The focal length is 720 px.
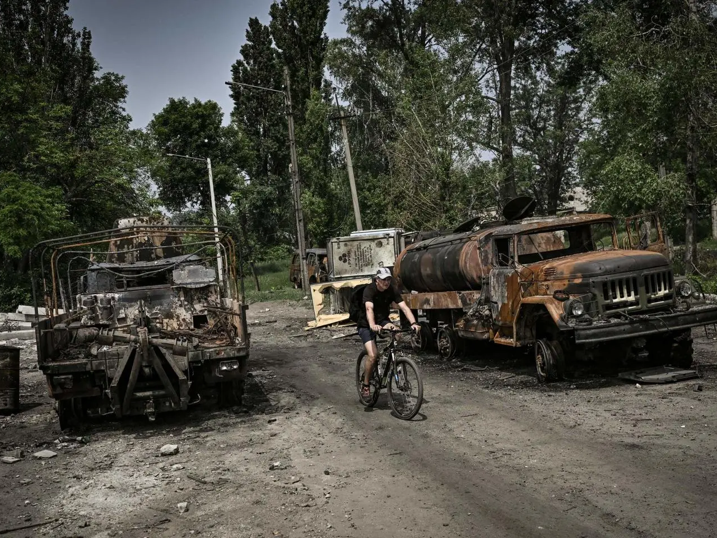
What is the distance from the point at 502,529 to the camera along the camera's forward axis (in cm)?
504

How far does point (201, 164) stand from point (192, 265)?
38.4 metres

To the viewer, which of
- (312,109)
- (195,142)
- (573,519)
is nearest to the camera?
(573,519)

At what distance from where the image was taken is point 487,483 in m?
6.07

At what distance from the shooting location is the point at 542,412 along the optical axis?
8.62 m

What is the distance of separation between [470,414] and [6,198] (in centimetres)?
2403

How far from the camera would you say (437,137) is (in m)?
28.0

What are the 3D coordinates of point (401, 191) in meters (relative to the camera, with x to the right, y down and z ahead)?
(1.73, -3.07, 28.75)

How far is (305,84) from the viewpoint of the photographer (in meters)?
43.7

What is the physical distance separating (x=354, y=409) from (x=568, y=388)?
2970mm

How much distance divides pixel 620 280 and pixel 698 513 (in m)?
5.29

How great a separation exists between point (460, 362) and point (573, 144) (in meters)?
43.7

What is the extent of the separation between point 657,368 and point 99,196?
2868cm

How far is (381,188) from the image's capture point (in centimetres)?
3887

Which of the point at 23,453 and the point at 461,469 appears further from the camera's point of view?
the point at 23,453

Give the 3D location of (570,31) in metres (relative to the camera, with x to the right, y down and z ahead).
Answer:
(10.26, -11.48, 34.80)

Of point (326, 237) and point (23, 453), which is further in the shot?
point (326, 237)

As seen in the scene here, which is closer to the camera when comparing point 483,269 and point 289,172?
point 483,269

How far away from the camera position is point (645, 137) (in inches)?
844

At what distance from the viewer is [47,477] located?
7.36 meters

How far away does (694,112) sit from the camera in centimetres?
1811

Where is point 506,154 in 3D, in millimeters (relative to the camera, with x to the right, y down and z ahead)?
(6983, -5419, 34040)

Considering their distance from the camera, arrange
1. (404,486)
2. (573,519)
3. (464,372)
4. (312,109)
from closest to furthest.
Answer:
(573,519) < (404,486) < (464,372) < (312,109)
